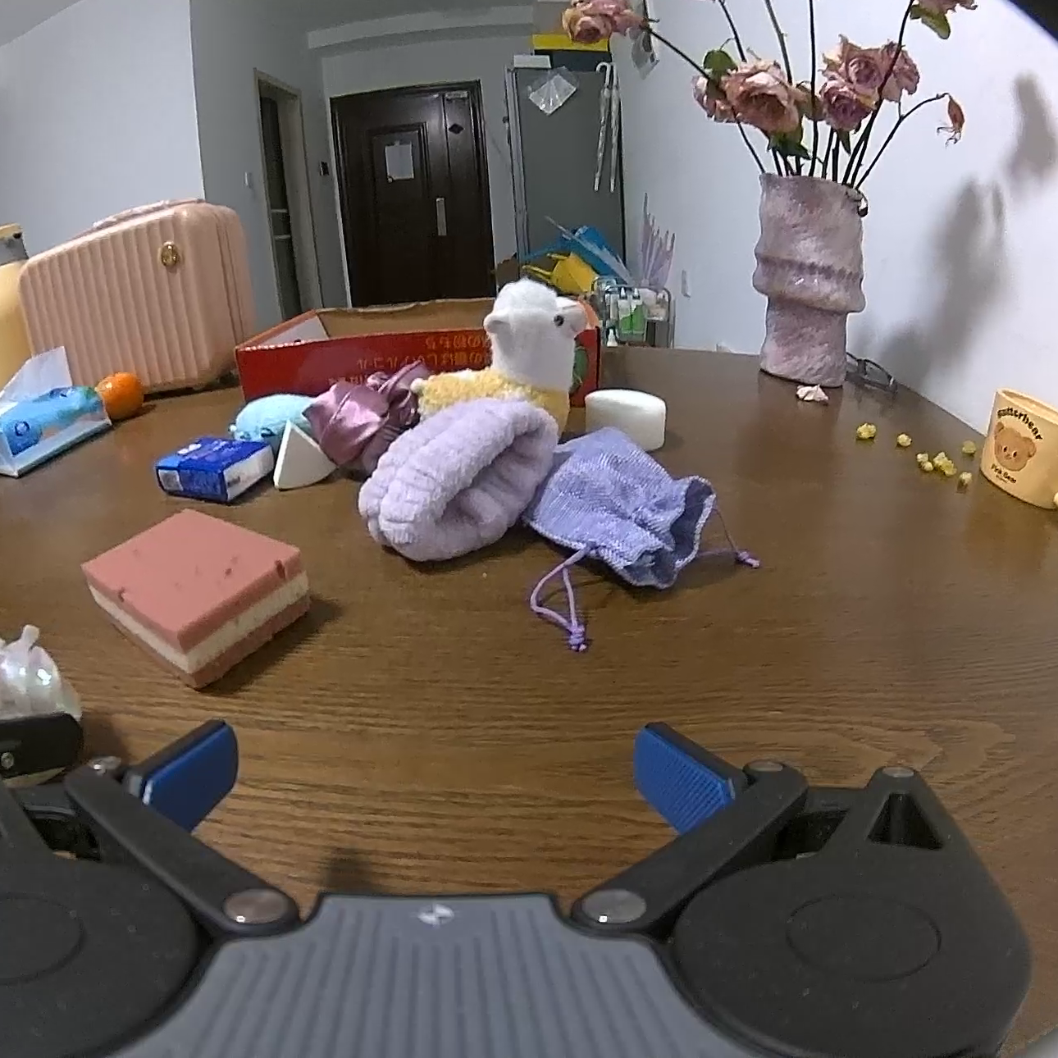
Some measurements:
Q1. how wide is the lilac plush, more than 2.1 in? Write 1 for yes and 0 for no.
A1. 1

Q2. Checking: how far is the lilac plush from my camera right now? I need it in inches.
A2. 11.2

